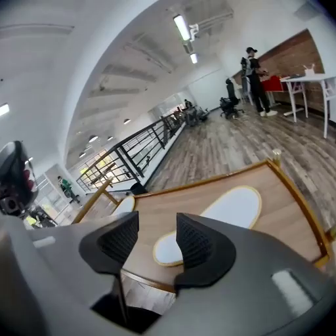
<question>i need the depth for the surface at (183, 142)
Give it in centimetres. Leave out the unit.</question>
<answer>305.6</answer>
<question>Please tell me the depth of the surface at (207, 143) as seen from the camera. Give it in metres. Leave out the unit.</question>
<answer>2.145</answer>
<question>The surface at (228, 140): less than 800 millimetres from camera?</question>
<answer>no</answer>
